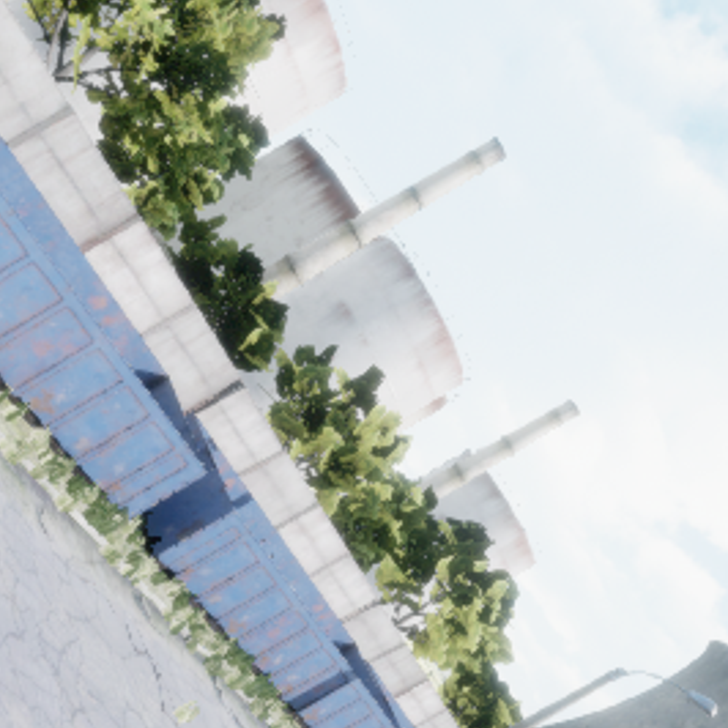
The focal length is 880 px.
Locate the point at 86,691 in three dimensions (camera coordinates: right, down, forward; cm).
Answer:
(-404, 474, 1189)

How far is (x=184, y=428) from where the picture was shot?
20364mm

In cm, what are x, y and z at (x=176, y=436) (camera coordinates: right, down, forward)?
(-395, 162, 1824)

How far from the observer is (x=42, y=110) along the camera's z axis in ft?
69.5

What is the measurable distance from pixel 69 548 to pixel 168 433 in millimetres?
3805

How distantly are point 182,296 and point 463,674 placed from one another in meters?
26.9

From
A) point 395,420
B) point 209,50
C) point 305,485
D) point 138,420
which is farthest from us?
point 395,420

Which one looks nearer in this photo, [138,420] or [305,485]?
[138,420]

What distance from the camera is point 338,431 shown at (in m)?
35.3

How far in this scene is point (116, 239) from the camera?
23228 millimetres

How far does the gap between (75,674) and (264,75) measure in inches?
1803

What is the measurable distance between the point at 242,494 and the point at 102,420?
815cm

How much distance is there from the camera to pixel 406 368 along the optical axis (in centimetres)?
6601

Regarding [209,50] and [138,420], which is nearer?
[138,420]

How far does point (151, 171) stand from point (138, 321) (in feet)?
26.5

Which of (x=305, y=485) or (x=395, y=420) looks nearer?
(x=305, y=485)

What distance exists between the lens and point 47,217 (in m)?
19.6

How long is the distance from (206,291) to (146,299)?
3.94 meters

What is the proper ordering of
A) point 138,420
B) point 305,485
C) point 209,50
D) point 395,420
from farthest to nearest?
point 395,420 > point 305,485 > point 209,50 > point 138,420

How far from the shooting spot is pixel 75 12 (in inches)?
959

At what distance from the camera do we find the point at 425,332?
216 ft

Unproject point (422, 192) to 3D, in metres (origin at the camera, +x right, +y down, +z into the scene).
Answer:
(3.80, -10.78, 62.06)

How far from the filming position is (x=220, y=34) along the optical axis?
24.2 meters
